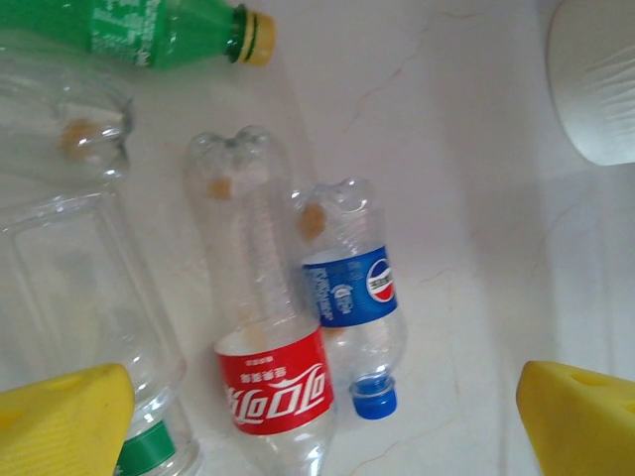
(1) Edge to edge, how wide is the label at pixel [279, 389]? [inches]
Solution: 2.3 inches
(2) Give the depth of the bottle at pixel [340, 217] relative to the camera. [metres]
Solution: 0.240 metres
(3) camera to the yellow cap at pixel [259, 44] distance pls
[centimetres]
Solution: 22.2 centimetres
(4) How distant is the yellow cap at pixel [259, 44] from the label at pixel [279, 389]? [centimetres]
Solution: 19.2 centimetres
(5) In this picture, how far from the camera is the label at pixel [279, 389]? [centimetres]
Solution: 20.4 centimetres
